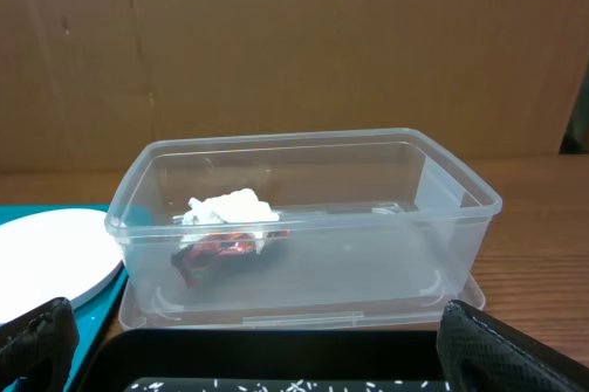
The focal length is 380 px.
Does the TCP fall short of the pale round plate near (46, 258) after 140 millimetres along its heading? Write 1 for yes and 0 for no.
1
quick check: the pale round plate near (46, 258) left or right of the tool tip
Tell me briefly.
Easy: left.
